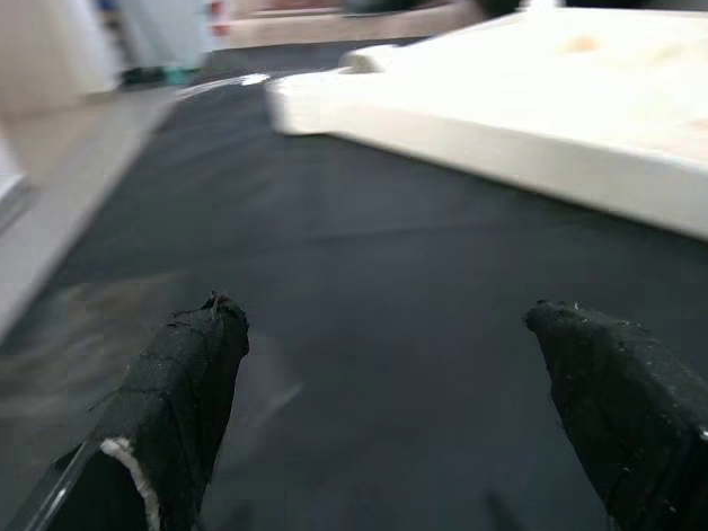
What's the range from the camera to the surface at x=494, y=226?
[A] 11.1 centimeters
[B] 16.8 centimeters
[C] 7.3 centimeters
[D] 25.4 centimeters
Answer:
[D]
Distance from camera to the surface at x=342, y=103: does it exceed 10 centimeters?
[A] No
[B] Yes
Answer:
[B]
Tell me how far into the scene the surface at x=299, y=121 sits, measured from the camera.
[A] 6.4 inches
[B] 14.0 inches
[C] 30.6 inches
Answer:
[B]
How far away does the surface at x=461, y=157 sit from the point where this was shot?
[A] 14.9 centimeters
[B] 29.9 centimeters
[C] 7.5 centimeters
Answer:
[B]
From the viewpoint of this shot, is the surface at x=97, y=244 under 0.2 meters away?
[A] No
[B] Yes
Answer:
[A]
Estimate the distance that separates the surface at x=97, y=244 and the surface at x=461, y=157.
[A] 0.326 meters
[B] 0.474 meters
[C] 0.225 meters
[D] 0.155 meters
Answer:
[C]
